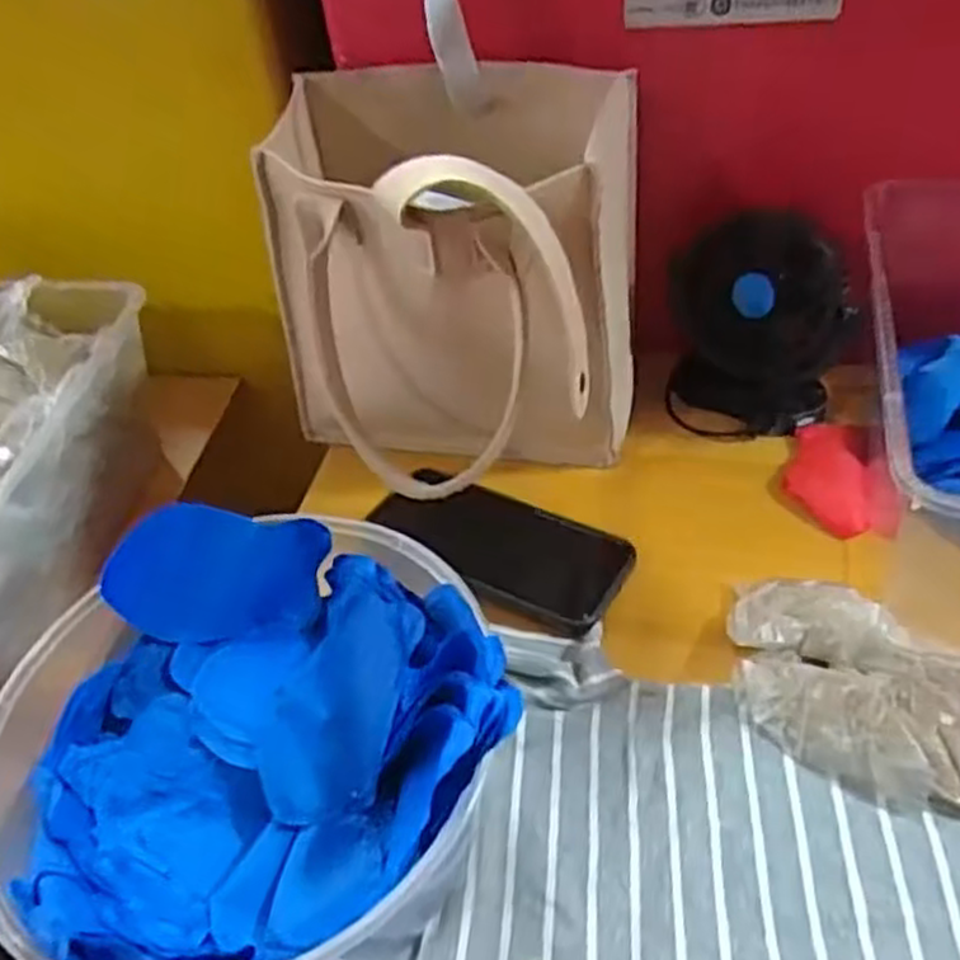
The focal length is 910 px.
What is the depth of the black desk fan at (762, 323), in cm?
60.8
